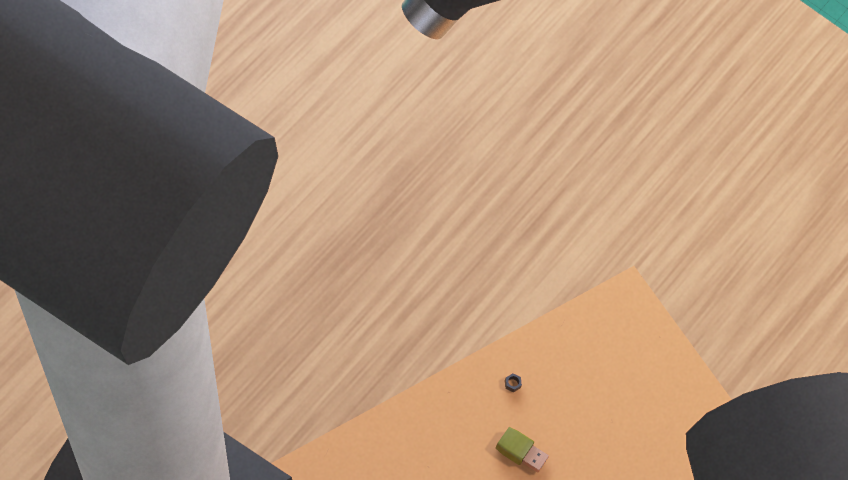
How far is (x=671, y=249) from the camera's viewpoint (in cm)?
159.3

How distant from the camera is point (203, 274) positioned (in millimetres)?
900

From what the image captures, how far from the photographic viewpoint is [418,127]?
161.2cm

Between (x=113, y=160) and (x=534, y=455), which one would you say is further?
(x=534, y=455)

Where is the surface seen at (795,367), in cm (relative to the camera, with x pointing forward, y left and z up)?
(156.4, -23.6, -8.1)

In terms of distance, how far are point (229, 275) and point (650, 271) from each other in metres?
0.270

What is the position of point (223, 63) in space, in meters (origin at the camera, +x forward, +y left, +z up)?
(1.616, 0.131, 0.116)

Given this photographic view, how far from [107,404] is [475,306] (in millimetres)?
548

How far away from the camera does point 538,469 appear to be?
1.501m

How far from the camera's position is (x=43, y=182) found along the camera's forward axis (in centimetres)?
84.0

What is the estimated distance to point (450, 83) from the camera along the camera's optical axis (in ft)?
5.349

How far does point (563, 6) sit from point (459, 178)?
0.156 meters

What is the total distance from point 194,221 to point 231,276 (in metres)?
0.700

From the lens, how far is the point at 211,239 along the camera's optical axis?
0.882 metres

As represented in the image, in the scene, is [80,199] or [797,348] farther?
[797,348]

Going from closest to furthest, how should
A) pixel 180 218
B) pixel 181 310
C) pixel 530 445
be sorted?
pixel 180 218 → pixel 181 310 → pixel 530 445

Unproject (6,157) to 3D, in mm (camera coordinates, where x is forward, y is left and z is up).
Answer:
(842, 143, 28)

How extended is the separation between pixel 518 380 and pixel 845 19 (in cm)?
112.9

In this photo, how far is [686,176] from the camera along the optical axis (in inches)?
63.76

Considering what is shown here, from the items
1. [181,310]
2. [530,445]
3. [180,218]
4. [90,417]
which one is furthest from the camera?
[530,445]

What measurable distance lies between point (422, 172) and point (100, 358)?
2.106 ft

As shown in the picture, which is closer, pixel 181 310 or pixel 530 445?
pixel 181 310

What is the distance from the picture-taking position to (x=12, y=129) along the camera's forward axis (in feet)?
2.766
